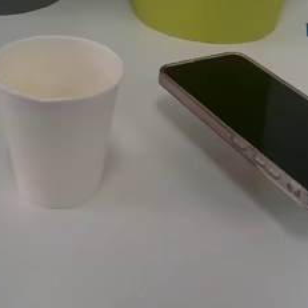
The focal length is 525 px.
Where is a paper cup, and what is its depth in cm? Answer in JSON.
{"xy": [56, 117], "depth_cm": 26.0}
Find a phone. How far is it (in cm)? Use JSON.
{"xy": [278, 125], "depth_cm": 33.2}
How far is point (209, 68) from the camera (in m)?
0.39
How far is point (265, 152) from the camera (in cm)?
30.7
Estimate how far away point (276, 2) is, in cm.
51.6
